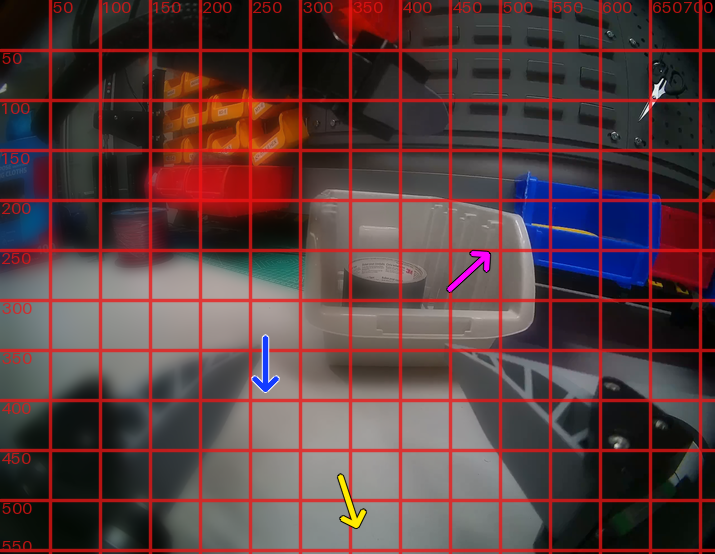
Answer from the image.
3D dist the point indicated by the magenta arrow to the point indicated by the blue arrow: 19.5cm
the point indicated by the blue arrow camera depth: 18.4cm
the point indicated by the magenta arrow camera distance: 20.9cm
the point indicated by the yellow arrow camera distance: 10.4cm
